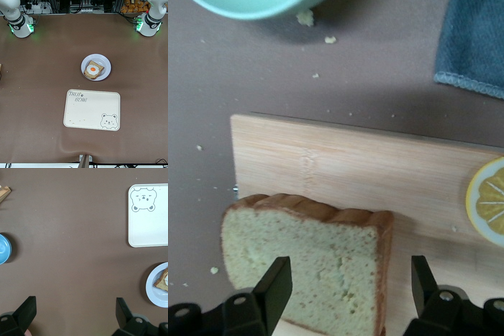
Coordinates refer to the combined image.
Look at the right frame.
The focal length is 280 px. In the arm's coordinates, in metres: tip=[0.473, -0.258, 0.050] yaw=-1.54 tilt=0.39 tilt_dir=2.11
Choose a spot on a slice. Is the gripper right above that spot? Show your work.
Slice: at (310, 263)
Where the gripper would land: (365, 244)
Error right in the picture ≈ -0.044 m
Error up in the picture ≈ -0.027 m
Picture right, in the arm's axes = (cos(yaw), sin(yaw)) = (cos(-1.54), sin(-1.54)) = (0.031, -1.000)
Picture up, in the arm's axes = (-sin(yaw), cos(yaw)) = (1.000, 0.031)
Move = error right * picture right + error up * picture up = -0.044 * (0.031, -1.000) + (-0.027) * (1.000, 0.031) = (-0.028, 0.043) m
Goal = tip + move = (0.473, -0.258) + (-0.028, 0.043) = (0.445, -0.215) m
Distance to move = sqrt((-0.028)^2 + 0.043^2) = 0.051 m
Lined up (within 0.02 m)? 0.051 >= 0.02, so no
